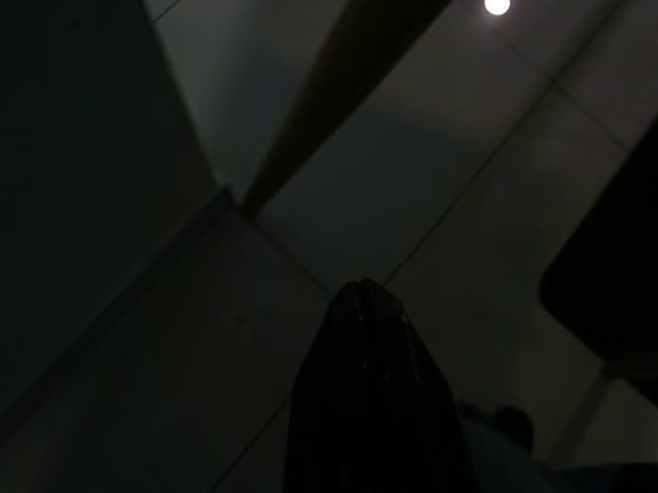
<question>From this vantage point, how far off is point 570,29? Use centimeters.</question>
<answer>78.1 cm</answer>
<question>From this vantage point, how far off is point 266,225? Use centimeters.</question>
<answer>62.1 cm</answer>
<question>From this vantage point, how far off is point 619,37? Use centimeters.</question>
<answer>79.4 cm</answer>
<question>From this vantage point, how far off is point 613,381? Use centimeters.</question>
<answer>64.8 cm</answer>
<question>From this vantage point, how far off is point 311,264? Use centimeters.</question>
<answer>62.3 cm</answer>
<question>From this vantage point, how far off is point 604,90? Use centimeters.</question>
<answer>77.0 cm</answer>
